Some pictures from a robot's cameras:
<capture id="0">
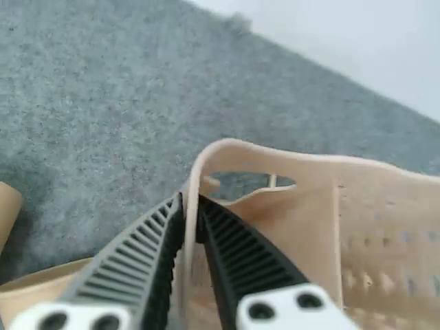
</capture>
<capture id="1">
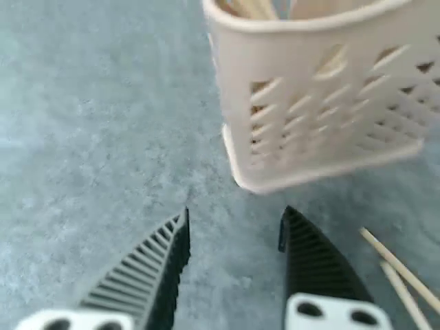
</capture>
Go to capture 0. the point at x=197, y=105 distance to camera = 34.8 cm
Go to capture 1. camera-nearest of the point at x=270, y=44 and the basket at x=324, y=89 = the point at x=270, y=44
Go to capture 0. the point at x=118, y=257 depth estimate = 9.2 cm
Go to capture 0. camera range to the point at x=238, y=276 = 8.6 cm
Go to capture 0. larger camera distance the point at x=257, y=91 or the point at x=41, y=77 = the point at x=257, y=91
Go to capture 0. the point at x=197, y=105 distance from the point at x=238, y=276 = 28.2 cm
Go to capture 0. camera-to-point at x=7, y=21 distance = 30.8 cm
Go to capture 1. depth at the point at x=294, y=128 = 15.4 cm
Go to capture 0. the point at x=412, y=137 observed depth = 46.0 cm
